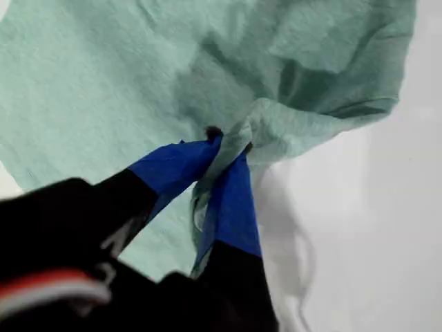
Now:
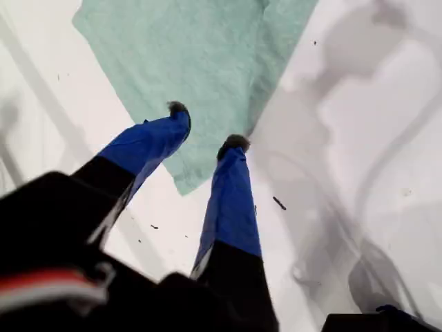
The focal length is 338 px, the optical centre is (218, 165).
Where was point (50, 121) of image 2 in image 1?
out of view
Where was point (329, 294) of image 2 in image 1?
out of view
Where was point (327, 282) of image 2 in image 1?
out of view
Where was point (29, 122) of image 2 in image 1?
out of view
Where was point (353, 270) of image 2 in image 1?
out of view
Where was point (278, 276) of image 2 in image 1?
out of view
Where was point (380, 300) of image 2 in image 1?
out of view
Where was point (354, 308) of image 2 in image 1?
out of view
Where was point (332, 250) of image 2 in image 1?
out of view
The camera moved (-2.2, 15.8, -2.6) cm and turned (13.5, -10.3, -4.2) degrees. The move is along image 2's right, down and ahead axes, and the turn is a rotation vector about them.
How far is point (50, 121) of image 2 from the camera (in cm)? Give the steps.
Match in image 1: out of view, so can't triangulate
Depth ≈ 44.6 cm
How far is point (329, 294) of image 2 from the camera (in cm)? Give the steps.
Match in image 1: out of view, so can't triangulate
Depth ≈ 28.4 cm
